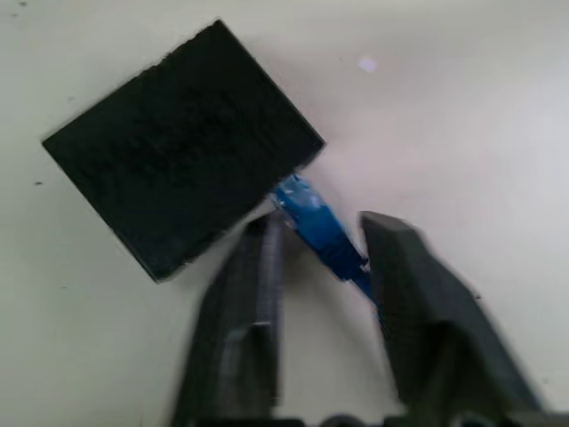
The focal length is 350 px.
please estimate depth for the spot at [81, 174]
approximately 3.4 in

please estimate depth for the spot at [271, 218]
approximately 3.6 in

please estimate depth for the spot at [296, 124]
approximately 3.7 in

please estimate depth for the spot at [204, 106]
approximately 3.7 in

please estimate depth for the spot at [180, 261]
approximately 3.4 in

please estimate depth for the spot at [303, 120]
approximately 3.7 in

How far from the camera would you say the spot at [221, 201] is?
approximately 3.6 in

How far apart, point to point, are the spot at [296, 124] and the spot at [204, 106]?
approximately 1.0 in

